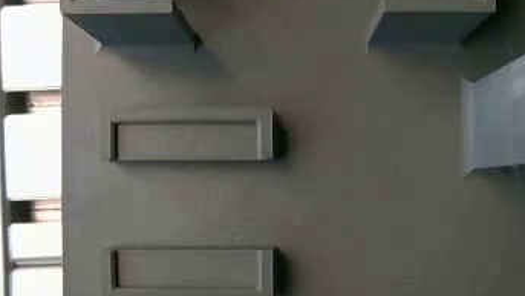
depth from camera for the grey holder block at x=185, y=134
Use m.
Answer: 0.203 m.
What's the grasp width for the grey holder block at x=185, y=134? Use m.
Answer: 0.017 m.
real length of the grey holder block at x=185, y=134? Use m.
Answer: 0.057 m.
